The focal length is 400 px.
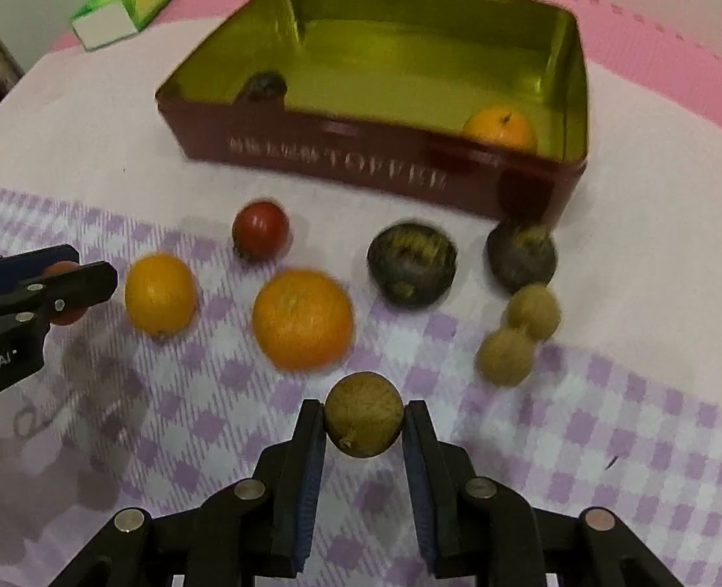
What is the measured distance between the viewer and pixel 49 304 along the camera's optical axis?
109 millimetres

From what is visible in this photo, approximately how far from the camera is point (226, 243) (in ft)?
0.662

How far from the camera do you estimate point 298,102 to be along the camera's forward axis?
0.244m

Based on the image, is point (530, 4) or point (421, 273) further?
point (530, 4)

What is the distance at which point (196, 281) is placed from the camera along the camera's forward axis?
19.4cm

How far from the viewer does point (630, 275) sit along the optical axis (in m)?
0.173

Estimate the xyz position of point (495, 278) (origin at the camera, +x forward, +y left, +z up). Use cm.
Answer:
(17.9, -6.2, 0.7)

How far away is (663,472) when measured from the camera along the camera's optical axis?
0.434 ft

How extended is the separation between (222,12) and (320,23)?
13.8 centimetres

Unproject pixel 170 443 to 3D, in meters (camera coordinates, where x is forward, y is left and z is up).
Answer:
(0.161, 0.088, -0.068)

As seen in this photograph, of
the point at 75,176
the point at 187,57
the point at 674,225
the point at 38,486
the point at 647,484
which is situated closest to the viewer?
the point at 647,484

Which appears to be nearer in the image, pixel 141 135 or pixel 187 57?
pixel 187 57

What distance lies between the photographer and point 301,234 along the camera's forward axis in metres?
0.199

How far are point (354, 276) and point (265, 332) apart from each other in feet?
0.176

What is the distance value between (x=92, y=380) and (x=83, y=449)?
0.124ft

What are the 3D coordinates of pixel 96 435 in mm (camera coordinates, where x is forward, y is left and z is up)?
(165, 137, -71)

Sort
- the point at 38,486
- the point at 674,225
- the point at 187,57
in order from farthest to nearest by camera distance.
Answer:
the point at 187,57
the point at 674,225
the point at 38,486

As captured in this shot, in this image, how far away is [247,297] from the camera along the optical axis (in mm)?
187

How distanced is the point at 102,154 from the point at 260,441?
0.253 meters

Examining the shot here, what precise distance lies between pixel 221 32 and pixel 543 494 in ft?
1.074

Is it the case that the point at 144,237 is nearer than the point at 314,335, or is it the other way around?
the point at 314,335

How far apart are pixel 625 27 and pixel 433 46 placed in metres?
0.223

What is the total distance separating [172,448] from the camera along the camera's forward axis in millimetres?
160
